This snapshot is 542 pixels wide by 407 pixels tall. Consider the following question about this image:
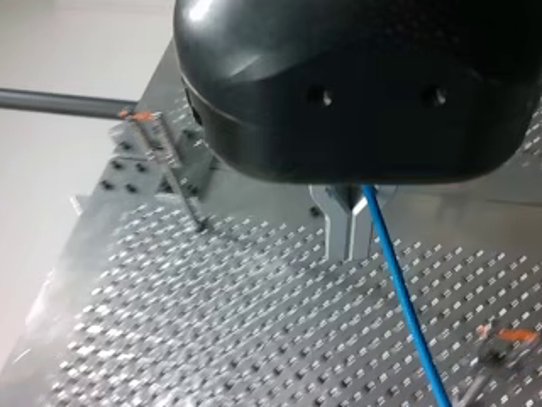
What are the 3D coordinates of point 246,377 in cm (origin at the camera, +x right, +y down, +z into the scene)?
(-2.1, 15.3, 45.3)

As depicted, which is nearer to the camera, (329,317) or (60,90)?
(329,317)

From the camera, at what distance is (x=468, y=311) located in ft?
1.509

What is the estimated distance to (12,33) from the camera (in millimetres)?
2050

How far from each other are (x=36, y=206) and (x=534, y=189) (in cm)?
144.3

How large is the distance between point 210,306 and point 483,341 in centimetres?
25.2

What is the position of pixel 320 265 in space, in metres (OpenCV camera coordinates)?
(0.050, 0.062, 0.508)

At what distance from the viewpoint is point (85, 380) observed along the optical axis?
1.550ft

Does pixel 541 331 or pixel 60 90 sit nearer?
pixel 541 331

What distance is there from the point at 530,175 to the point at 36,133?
161.8 centimetres

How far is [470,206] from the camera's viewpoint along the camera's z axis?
0.526 m

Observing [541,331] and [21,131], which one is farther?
[21,131]

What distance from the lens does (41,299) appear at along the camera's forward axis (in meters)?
0.529

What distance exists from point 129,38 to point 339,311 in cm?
173.1

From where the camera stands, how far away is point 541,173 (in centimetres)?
53.9

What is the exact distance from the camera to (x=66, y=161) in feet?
5.480

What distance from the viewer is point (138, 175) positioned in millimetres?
609
